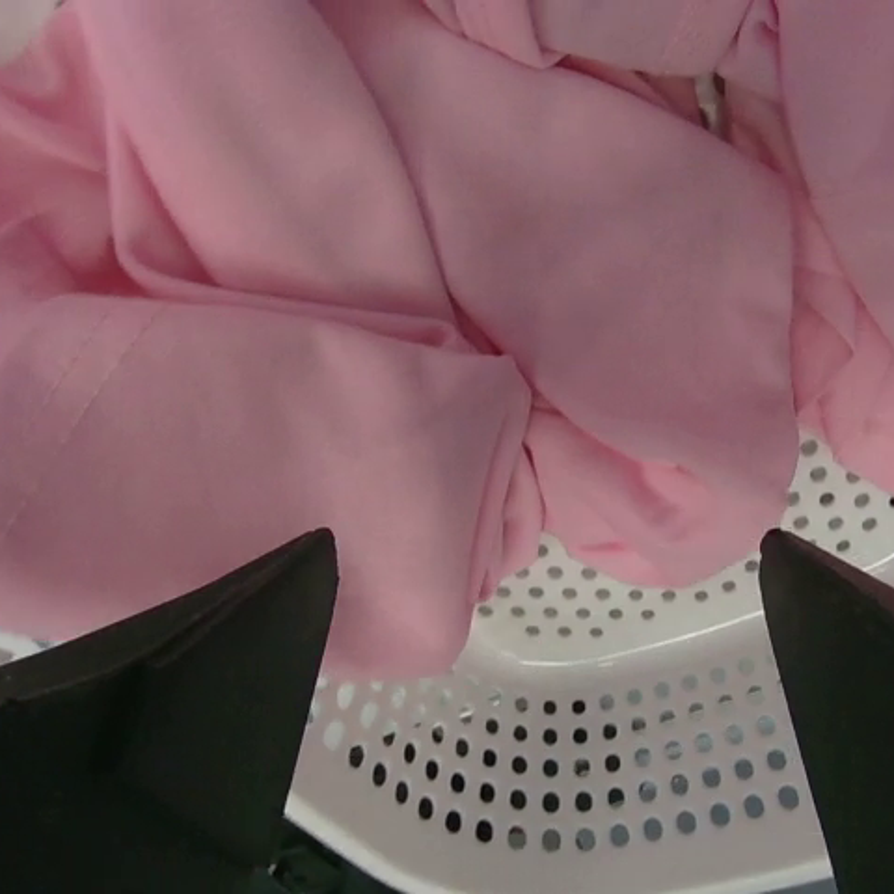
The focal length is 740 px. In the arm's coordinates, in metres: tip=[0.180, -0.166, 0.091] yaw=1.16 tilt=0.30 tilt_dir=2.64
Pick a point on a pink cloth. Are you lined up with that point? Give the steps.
Pink cloth: at (358, 270)
Going straight down, the gripper lands at: (542, 428)
Error right in the image ≈ -0.040 m
Error up in the image ≈ 0.044 m
Image right, in the arm's axes = (cos(yaw), sin(yaw)) = (cos(1.16), sin(1.16)) = (0.399, 0.917)
Image up, in the arm's axes = (-sin(yaw), cos(yaw)) = (-0.917, 0.399)
Move = error right × image right + error up × image up = -0.040 × (0.399, 0.917) + 0.044 × (-0.917, 0.399) = (-0.056, -0.019) m
Target = tip + move = (0.180, -0.166) + (-0.056, -0.019) = (0.124, -0.185) m
Length of the move = √((-0.056)² + (-0.019)²) = 0.059 m
Lined up (within 0.02 m)? 0.059 ≥ 0.02, so no
